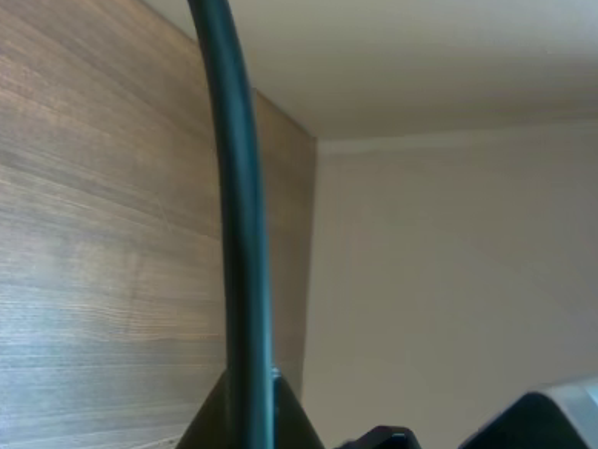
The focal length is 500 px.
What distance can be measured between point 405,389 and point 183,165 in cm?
55.1

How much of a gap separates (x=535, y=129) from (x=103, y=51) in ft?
2.286

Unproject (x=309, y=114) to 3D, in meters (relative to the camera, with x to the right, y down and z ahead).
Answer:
(0.017, -0.194, 0.881)

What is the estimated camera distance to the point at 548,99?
2.552 feet

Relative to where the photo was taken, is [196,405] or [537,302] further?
[537,302]

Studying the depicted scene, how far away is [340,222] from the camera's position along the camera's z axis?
0.980 metres

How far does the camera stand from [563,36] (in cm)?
61.3

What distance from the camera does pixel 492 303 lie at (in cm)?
84.8

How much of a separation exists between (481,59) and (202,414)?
0.698 metres

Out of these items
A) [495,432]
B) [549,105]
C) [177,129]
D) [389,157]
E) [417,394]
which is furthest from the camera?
[389,157]

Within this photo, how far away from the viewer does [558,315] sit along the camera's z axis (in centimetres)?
80.8

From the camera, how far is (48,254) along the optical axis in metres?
0.447

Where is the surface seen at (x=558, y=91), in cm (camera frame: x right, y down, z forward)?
(37.7, -19.5, 75.4)

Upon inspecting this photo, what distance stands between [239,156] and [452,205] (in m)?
0.876

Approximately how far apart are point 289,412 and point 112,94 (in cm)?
51.6

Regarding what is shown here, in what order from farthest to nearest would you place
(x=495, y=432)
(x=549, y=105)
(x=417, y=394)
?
(x=417, y=394), (x=549, y=105), (x=495, y=432)

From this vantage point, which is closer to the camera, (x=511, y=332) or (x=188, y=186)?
(x=188, y=186)

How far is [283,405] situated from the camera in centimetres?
7.6

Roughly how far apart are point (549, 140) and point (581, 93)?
109 mm

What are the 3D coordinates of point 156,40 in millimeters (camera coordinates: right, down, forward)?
(-172, -220, 580)

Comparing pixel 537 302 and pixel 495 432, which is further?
pixel 537 302

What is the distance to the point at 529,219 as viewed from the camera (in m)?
0.846

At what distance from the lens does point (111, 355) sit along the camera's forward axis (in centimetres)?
51.9
